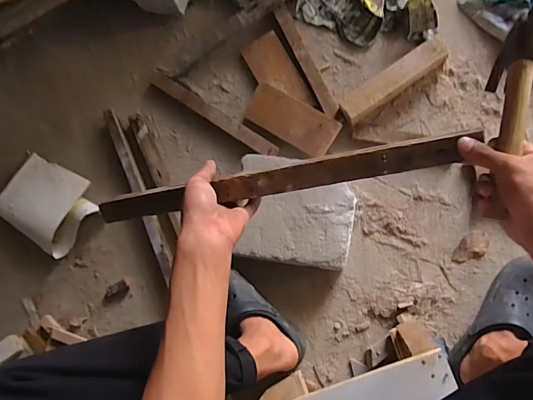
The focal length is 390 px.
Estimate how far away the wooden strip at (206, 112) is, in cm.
85.1
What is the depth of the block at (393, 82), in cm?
80.2
